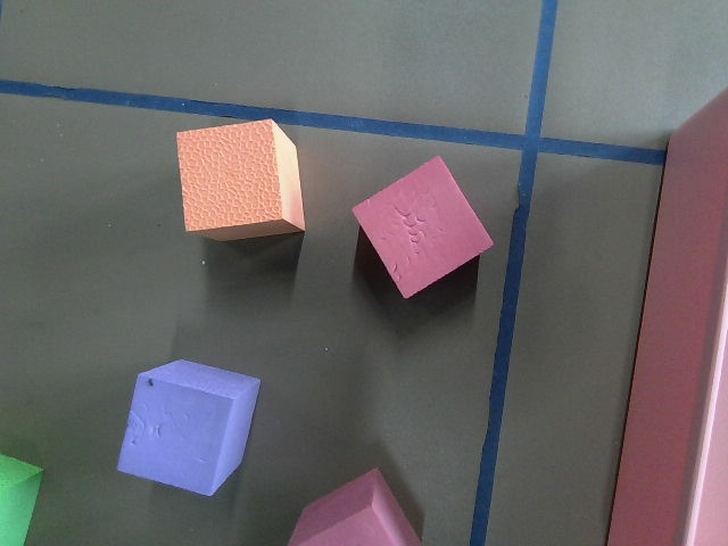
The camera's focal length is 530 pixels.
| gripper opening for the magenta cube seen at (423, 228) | 6 cm |
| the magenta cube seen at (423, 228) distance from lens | 30 cm |
